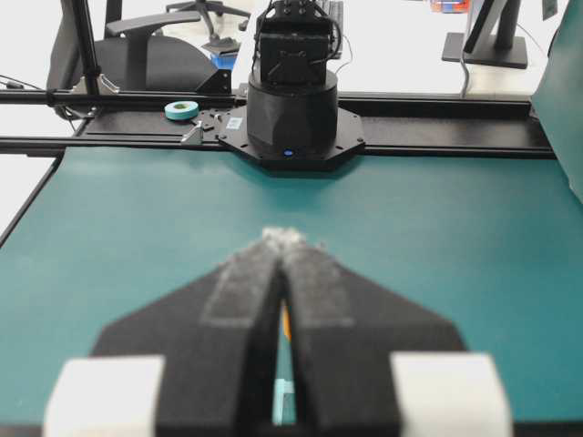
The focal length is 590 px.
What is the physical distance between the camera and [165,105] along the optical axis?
2.878 feet

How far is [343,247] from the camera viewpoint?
590 millimetres

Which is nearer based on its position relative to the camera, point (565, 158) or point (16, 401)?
point (16, 401)

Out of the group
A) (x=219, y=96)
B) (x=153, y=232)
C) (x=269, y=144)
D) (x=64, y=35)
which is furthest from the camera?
(x=64, y=35)

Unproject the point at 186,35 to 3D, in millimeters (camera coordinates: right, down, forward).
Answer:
(-458, -857, 2643)

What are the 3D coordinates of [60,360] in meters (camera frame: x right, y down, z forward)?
(-0.174, 0.102, 0.451)

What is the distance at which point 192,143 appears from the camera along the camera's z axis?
0.766 m

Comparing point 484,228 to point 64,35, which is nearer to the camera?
point 484,228

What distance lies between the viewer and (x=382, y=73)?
3.506 ft

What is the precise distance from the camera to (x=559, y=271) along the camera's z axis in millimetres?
561

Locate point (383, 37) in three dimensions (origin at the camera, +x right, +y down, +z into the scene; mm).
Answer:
(201, -405, 1267)

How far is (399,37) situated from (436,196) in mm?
694

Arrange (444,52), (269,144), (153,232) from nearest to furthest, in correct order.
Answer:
(153,232)
(269,144)
(444,52)

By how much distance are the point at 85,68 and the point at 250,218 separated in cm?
39.4

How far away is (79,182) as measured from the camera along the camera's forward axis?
700mm

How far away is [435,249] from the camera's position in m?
0.588

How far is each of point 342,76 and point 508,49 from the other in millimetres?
366

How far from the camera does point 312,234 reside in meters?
0.610

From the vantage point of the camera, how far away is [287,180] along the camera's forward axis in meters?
0.712

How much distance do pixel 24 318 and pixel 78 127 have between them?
406mm

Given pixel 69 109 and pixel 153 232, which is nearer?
pixel 153 232

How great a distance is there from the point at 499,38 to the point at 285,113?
2.233 feet

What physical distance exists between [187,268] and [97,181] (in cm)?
21.9
